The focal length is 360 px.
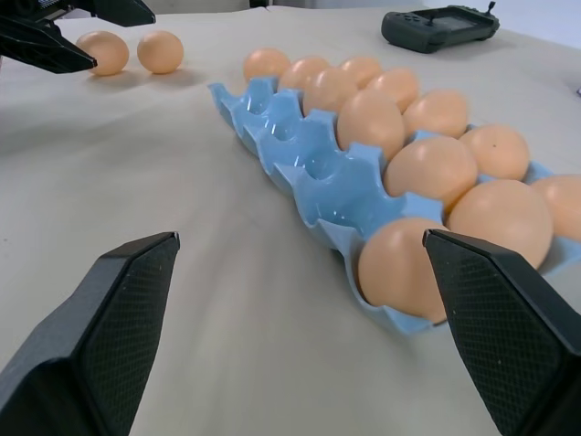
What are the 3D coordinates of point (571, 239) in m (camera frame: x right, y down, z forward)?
(0.132, 0.010, 0.169)

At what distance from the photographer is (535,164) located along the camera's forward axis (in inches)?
8.33

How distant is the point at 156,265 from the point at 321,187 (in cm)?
12.7

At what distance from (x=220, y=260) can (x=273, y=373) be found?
0.214 feet

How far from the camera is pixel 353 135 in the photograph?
0.22 meters

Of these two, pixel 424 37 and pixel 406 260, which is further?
pixel 424 37

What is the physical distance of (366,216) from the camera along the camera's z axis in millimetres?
191

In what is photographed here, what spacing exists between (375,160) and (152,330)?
0.15 m

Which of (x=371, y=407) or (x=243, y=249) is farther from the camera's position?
(x=243, y=249)

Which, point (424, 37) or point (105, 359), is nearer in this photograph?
point (105, 359)

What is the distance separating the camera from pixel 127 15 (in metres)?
0.30

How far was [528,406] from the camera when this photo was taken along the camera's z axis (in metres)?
0.06

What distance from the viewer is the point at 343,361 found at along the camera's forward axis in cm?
14.3

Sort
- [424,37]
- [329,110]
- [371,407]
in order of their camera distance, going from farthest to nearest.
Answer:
[424,37]
[329,110]
[371,407]

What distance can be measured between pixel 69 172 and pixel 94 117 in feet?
0.27

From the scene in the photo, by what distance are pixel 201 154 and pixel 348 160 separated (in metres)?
0.11

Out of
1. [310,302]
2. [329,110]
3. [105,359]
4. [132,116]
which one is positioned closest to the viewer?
[105,359]

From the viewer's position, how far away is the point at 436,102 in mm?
243

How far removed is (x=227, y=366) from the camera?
139 mm

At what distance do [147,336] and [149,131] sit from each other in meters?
0.24

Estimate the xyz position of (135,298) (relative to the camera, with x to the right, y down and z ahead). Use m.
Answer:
(-0.031, 0.016, 0.072)

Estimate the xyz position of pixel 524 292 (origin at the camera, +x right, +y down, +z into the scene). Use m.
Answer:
(0.042, 0.014, 0.065)

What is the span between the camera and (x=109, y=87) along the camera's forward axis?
34.6 centimetres
